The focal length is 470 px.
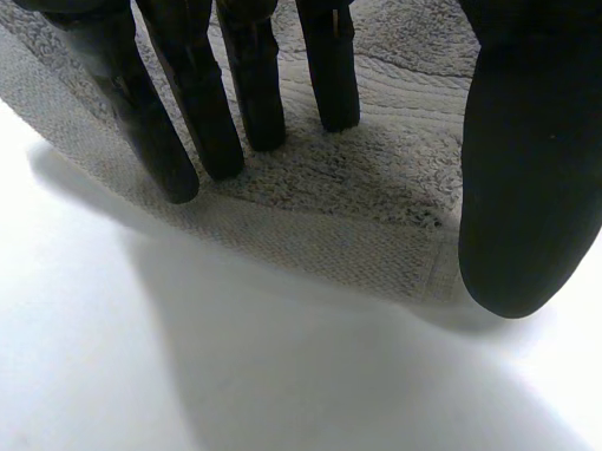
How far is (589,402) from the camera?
0.674ft

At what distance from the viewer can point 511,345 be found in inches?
8.90

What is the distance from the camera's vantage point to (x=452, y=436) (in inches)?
8.07

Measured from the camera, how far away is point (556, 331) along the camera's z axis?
227 millimetres

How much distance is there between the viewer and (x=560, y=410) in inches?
8.07

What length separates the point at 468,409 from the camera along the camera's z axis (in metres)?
0.211

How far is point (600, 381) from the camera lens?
0.210 m
